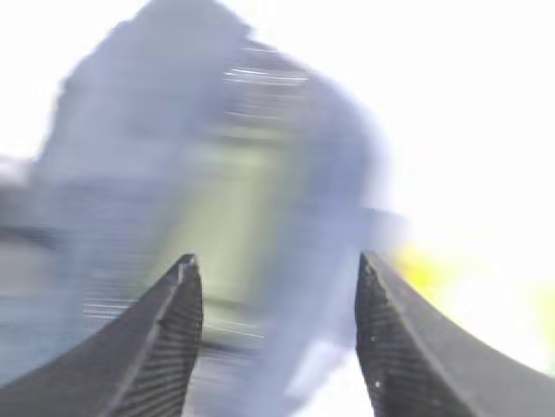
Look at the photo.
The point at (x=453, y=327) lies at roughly eighty-two millimetres from the camera.
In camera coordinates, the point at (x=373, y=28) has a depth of two hundred ninety-eight millimetres.
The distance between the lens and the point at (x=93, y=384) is sixty-three millimetres.
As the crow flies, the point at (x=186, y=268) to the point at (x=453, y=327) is sixty-one millimetres.
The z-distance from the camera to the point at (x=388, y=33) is two hundred eighty-eight millimetres.
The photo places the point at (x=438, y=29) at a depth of two hundred sixty-four millimetres.
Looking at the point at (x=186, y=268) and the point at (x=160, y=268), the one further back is the point at (x=160, y=268).
